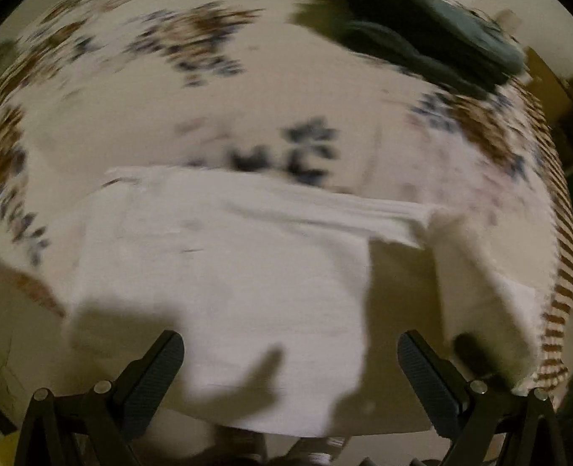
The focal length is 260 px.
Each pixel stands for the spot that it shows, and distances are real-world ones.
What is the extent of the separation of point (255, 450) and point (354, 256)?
619 mm

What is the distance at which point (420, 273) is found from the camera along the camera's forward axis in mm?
233

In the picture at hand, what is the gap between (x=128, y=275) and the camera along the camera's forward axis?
18.8 cm

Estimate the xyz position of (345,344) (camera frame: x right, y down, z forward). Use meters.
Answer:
(0.051, 0.095, 0.204)

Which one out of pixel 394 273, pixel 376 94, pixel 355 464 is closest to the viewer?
pixel 394 273

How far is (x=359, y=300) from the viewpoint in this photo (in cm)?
21.6

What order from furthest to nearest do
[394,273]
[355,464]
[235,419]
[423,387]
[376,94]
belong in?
1. [355,464]
2. [376,94]
3. [394,273]
4. [235,419]
5. [423,387]

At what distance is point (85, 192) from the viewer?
0.651 ft

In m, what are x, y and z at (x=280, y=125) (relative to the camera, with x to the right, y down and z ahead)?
(-0.006, -0.108, 0.244)

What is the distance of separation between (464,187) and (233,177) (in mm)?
271

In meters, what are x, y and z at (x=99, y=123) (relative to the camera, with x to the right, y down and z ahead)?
(-0.206, -0.127, 0.214)

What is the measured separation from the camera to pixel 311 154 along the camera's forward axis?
243 millimetres

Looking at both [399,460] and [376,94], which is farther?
[399,460]

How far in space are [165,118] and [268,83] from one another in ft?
0.377

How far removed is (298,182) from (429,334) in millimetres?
198

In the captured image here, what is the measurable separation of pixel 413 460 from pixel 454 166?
93.5 centimetres

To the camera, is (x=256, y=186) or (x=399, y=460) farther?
(x=399, y=460)

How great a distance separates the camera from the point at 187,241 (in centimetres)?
20.6

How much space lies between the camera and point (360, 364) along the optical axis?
0.200 meters

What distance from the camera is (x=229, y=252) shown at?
0.209 m

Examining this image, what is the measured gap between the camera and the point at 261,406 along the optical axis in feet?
0.593

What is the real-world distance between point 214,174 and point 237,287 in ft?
0.331

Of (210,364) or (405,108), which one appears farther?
(405,108)
